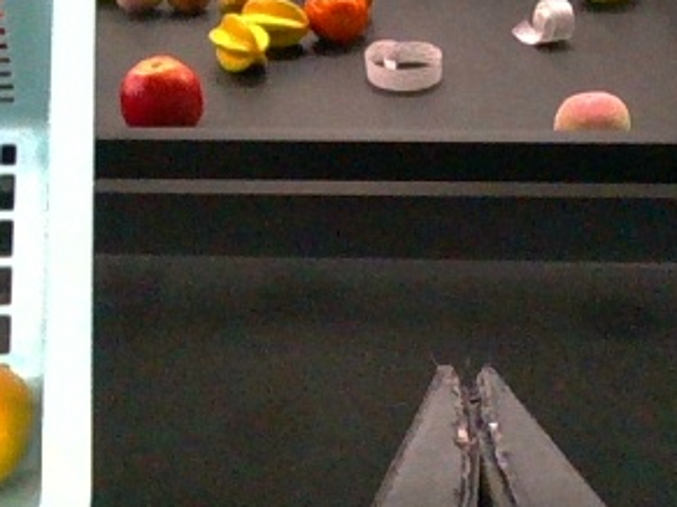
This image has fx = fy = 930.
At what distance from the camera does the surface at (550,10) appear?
The depth is 48.3 inches.
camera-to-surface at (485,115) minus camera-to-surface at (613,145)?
Roughly 7.8 inches.
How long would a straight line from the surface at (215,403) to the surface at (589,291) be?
About 13.0 inches apart.
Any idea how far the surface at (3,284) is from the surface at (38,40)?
Roughly 5.9 inches.
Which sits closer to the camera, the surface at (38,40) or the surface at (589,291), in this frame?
The surface at (38,40), I think.
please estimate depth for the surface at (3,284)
The camera is 21.3 inches from the surface at (3,284).
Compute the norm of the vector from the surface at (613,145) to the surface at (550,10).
Roughly 16.3 inches.
